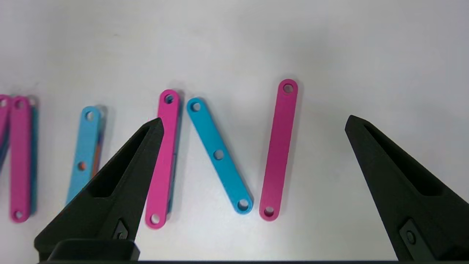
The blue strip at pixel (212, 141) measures 1.7 centimetres across.
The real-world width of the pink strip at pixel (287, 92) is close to 1.7 centimetres.
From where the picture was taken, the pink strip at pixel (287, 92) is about 21.6 centimetres away.
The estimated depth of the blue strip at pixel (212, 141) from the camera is 22.1 centimetres.
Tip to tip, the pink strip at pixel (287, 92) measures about 12.7 centimetres.
